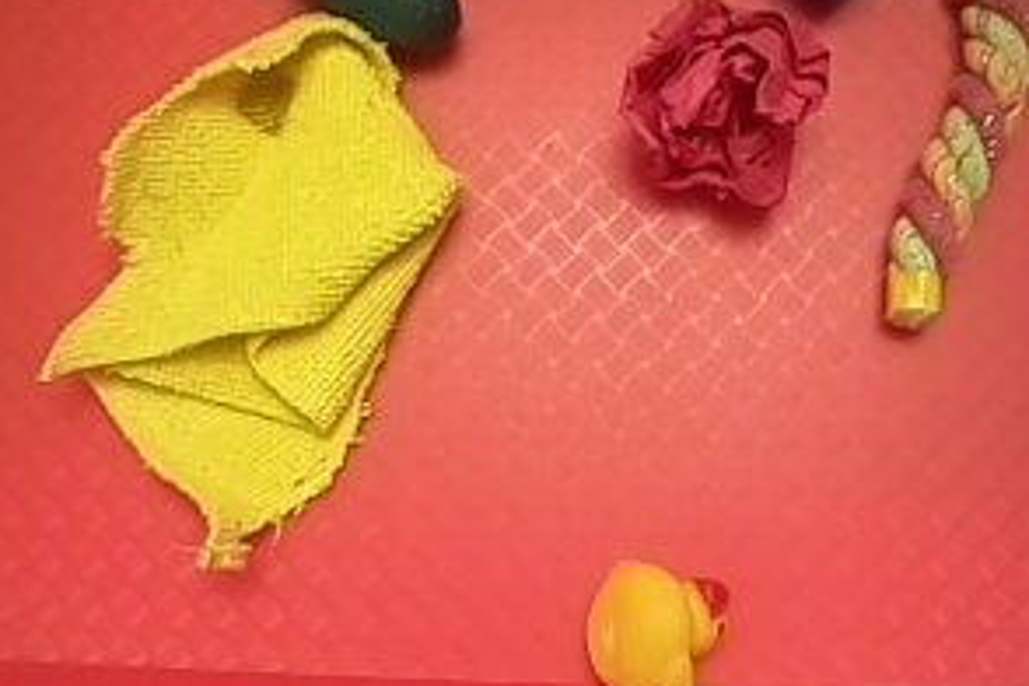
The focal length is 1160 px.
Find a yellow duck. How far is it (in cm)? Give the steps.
Pixel: (656, 628)
Opposite edges: (590, 618), (708, 651)
Size in pixels = √((708 − 590)² + (651 − 618)²) = 123 px
Actual size ≈ 2.9 cm
Depth = focal length × actual size ÷ size in pixels = 1160 × 2.9 ÷ 123 = 27.3 cm
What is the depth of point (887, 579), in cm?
28.6
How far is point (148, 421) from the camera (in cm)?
29.3
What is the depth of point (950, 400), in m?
0.29
